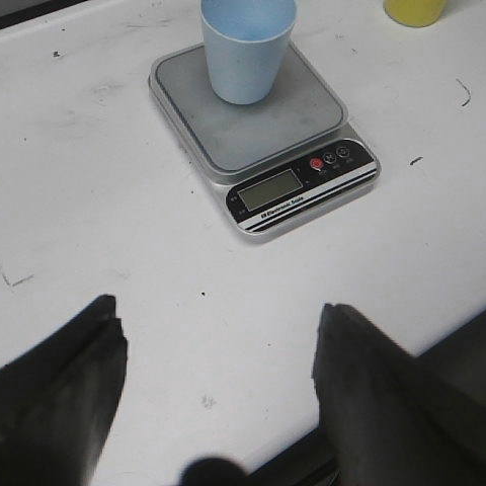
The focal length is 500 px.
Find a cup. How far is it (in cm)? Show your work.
Location: (252, 51)
Endpoints: (206, 52), (285, 52)
Size in the image = 285 - 206 = 79 px
True size ~ 6.3 cm
Distance from the camera = focal length * true size / size in the image = 500 * 6.3 / 79 = 39.9 cm
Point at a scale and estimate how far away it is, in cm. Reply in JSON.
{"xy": [281, 159], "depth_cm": 43.2}
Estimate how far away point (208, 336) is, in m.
0.381
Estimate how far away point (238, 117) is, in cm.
43.8
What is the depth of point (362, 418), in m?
0.095
